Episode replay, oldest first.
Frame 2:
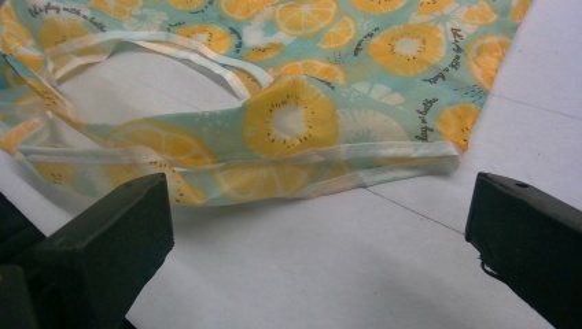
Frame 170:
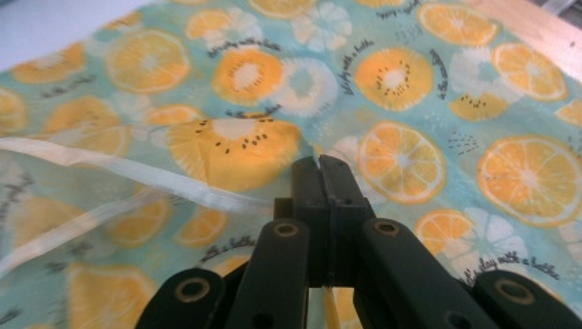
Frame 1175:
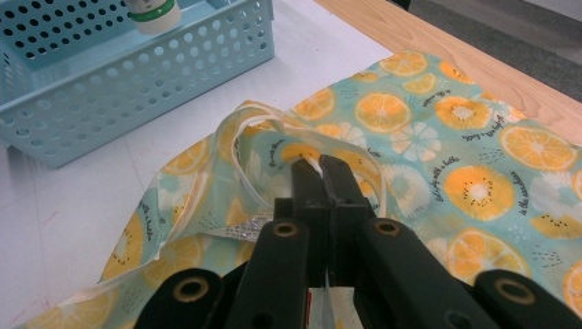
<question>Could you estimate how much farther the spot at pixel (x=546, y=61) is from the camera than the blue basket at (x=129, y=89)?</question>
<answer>0.889 metres</answer>
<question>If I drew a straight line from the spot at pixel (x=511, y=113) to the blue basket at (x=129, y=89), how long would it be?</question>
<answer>0.348 metres</answer>
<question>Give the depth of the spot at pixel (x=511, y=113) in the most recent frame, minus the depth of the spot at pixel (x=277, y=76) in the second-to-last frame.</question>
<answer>0.069 metres</answer>
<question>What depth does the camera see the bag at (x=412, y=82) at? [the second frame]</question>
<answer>0.189 metres</answer>
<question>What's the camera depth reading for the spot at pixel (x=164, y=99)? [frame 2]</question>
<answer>0.207 metres</answer>
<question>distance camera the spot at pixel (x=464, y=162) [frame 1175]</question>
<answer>0.244 metres</answer>
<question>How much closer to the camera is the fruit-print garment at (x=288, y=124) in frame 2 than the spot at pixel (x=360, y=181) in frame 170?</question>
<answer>0.036 metres</answer>
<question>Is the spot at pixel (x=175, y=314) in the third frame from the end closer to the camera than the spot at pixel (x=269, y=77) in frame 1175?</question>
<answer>Yes</answer>
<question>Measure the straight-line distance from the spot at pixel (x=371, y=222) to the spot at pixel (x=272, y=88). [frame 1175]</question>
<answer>0.274 metres</answer>
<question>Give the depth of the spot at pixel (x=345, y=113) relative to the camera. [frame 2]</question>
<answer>0.141 metres</answer>
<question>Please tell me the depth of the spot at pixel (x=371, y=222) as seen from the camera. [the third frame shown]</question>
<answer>0.075 metres</answer>
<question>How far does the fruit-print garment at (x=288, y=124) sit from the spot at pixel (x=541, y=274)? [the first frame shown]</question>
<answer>0.096 metres</answer>
